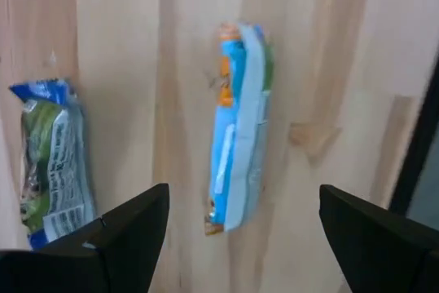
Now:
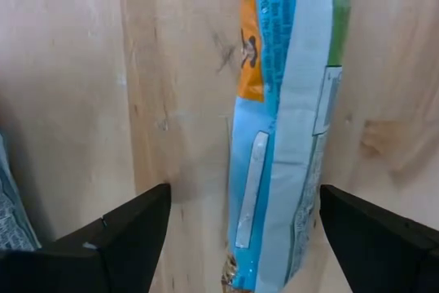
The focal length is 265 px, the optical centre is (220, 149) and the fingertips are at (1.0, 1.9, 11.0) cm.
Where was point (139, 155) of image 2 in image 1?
[158, 136]
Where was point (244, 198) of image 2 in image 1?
[220, 161]
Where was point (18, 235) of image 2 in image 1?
[76, 184]
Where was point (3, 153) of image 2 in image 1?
[81, 130]
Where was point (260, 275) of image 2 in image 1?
[227, 212]
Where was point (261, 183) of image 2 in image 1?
[229, 153]
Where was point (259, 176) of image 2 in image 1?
[228, 149]
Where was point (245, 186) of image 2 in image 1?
[220, 152]
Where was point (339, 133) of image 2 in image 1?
[275, 129]
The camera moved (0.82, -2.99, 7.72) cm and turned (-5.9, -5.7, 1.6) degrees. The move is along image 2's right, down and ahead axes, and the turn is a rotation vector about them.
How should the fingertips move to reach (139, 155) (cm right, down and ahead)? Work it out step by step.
Match in image 1: (158, 136)
Lens distortion: small
With the camera's turn undone = (158, 136) rotated by (5.9, 5.7, -1.6) degrees = (184, 110)
Parallax in x = 184 - 139 = 45 px
Pixels from centre = 184 - 220 = -36 px
Depth = (focal length * move right - pixels from centre * move ahead) / parallax = (265 * 0.82 - (-36) * 7.72) / 45 = (217.3 - (-277.92)) / 45 = 495.22 / 45 = 11.0 cm
Right of the camera = (x - centre x) * depth / focal length = (139 - 220) * 11.0 / 265 = -3.4 cm
Down from the camera = (y - centre y) * depth / focal length = (155 - 149) * 11.0 / 265 = 0.2 cm
From the fingertips = (right, down, depth) - fingertips = (-3.4, 0.2, 11.0) - (1.0, 1.9, 11.0) = (-4.4, -1.7, 0.0) cm
If I closed now, would that point be between the fingertips? maybe
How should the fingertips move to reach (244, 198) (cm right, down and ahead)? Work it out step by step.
Match in image 1: (220, 161)
Lens distortion: small
With the camera's turn undone = (220, 161) rotated by (5.9, 5.7, -1.6) degrees = (246, 133)
Parallax in y = 133 - 198 = -65 px
Pixels from centre = 133 - 149 = -16 px
Depth = (focal length * move down - pixels from centre * move ahead) / parallax = (265 * (-2.99) - (-16) * 7.72) / (-65) = (-792.35 - (-123.52)) / (-65) = -668.83 / (-65) = 10.3 cm
Right of the camera = (x - centre x) * depth / focal length = (244 - 220) * 10.3 / 265 = 0.9 cm
Down from the camera = (y - centre y) * depth / focal length = (198 - 149) * 10.3 / 265 = 1.9 cm
From the fingertips = (right, down, depth) - fingertips = (0.9, 1.9, 10.3) - (1.0, 1.9, 11.0) = (-0.1, 0.0, -0.7) cm
If I closed now, would that point be between the fingertips? yes
